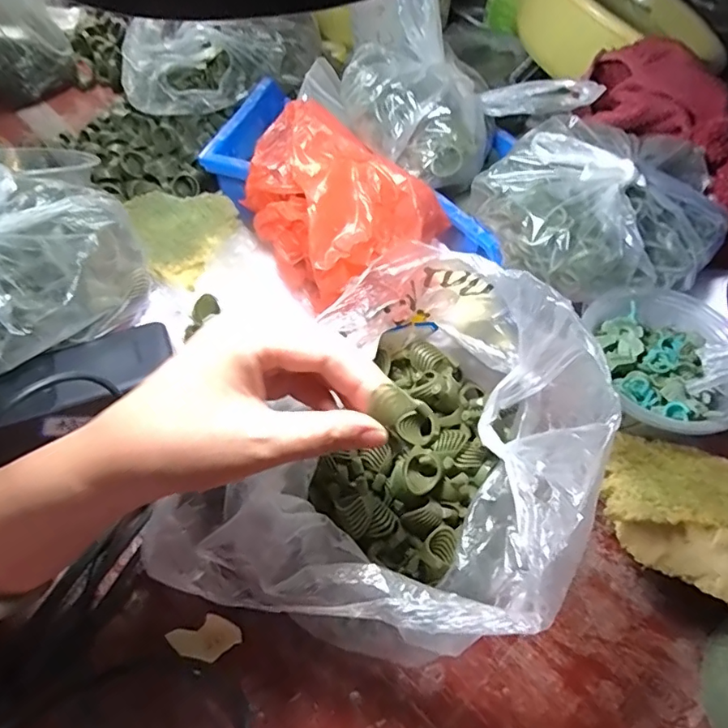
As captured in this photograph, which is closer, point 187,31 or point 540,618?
point 540,618

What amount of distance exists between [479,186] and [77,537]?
348mm

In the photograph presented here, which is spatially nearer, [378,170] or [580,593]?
[580,593]

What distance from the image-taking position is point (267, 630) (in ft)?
1.017

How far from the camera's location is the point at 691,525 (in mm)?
278

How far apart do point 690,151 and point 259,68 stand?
42.3cm

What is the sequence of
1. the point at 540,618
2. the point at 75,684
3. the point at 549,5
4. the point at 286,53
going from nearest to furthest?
the point at 540,618 → the point at 75,684 → the point at 549,5 → the point at 286,53

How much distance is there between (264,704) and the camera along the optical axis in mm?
290

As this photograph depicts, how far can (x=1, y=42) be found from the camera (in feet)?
1.944

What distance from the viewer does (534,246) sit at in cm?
36.3

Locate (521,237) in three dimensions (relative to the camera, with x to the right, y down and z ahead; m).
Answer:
(0.109, -0.088, 0.367)

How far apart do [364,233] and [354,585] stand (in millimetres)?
225

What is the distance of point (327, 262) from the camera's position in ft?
1.203

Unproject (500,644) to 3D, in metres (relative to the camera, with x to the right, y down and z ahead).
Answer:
(0.080, 0.164, 0.308)

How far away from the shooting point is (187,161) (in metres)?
0.539

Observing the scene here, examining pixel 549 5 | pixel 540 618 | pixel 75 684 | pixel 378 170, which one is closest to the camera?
pixel 540 618

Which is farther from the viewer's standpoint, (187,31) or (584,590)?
(187,31)

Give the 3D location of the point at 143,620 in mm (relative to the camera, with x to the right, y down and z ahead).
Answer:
(-129, 150, 308)

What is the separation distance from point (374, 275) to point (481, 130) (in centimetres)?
17.8

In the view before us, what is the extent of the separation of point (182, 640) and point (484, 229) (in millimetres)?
340

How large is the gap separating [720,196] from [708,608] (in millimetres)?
306

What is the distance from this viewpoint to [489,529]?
297 mm

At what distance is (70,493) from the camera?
0.209 meters
